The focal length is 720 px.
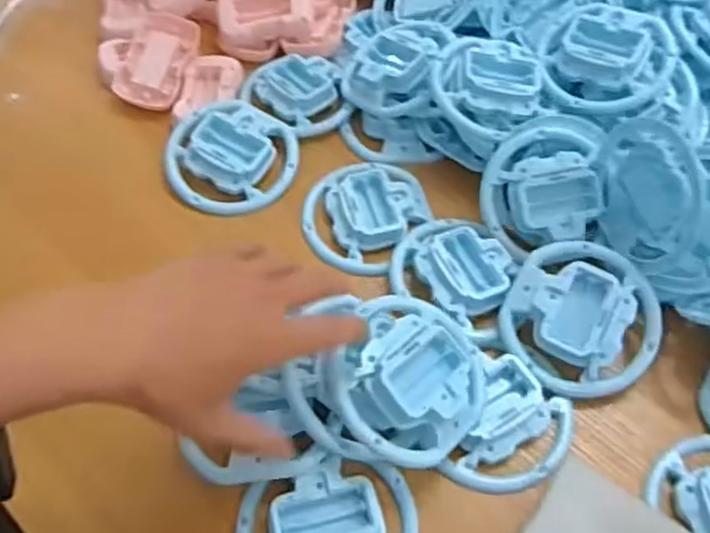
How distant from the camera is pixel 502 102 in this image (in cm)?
53.7

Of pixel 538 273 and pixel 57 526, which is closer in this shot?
pixel 57 526

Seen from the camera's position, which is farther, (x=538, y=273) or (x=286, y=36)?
(x=286, y=36)

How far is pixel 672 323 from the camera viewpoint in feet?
1.665

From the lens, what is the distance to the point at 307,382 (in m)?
0.432

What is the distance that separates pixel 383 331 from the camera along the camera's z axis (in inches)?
17.74

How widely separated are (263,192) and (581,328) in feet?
0.859

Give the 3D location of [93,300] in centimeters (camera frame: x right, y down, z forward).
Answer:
(-11.1, 1.3, 30.9)

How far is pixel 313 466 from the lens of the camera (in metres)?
0.436

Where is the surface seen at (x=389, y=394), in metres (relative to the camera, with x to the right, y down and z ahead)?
(0.021, 0.072, 0.417)

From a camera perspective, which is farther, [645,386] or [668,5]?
[668,5]

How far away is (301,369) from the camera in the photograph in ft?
1.430

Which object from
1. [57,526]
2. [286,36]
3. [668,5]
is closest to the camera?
[57,526]

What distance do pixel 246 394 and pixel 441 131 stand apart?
0.270 metres

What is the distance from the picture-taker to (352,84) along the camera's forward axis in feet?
1.982

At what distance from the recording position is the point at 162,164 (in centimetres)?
57.8

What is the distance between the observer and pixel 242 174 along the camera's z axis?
55.5cm

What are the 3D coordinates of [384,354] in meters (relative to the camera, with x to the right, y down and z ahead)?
(0.018, 0.050, 0.427)

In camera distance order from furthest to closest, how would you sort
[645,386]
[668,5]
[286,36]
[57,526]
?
[286,36] > [668,5] > [645,386] > [57,526]

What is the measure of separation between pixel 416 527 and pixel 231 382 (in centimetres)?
15.6

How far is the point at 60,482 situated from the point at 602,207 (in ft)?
1.335

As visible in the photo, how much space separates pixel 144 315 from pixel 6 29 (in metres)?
0.465

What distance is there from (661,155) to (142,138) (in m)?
0.407
